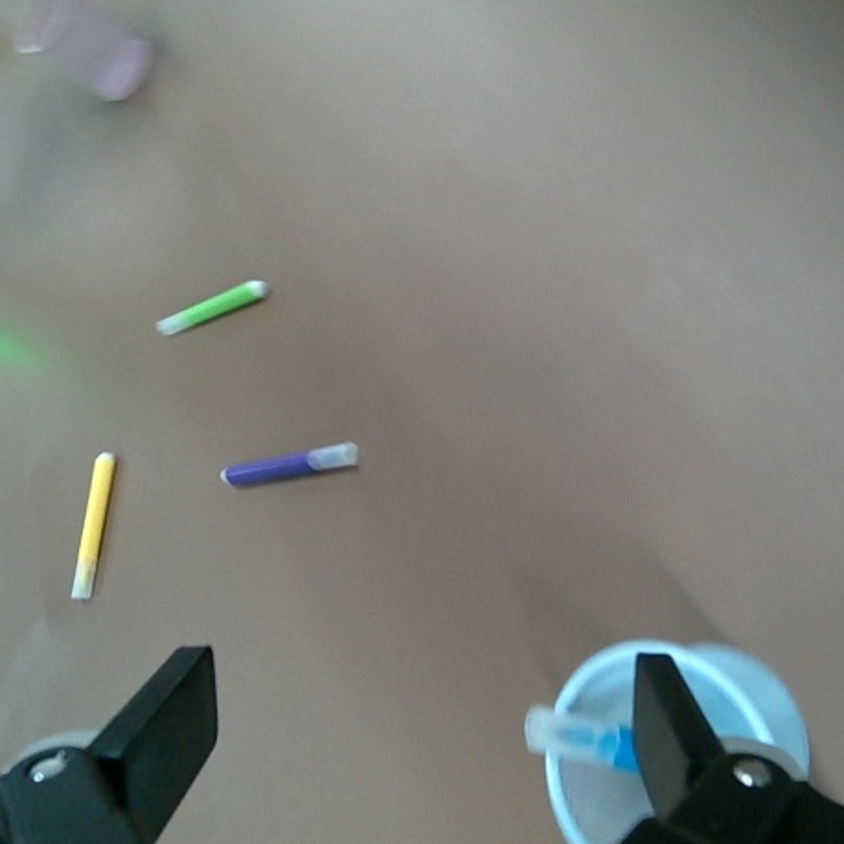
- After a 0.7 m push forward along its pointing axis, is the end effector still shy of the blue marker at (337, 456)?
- Nope.
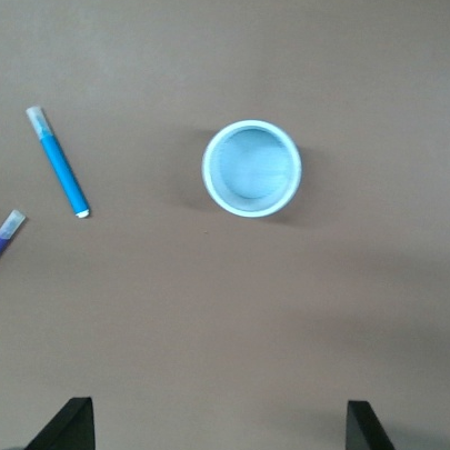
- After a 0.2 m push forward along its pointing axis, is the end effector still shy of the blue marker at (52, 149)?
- Yep.
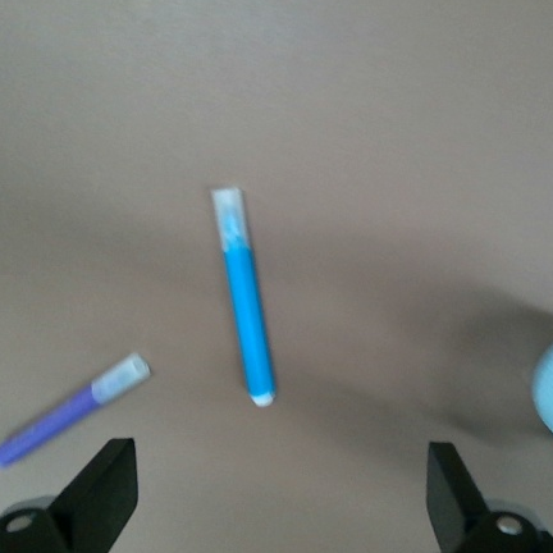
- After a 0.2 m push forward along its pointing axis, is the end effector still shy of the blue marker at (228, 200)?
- Nope.
